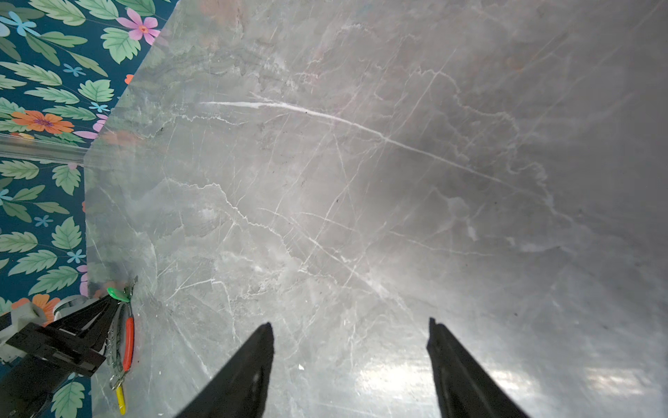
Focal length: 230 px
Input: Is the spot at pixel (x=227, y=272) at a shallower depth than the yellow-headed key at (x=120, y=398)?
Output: yes
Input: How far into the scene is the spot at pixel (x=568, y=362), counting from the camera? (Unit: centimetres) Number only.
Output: 11.1
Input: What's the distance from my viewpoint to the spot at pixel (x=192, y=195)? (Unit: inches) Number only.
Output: 12.0
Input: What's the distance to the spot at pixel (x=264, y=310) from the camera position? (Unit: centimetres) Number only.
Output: 22.4
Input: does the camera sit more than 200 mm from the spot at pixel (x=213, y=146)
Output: yes
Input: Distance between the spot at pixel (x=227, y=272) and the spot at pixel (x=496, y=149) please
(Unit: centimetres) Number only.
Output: 27.1
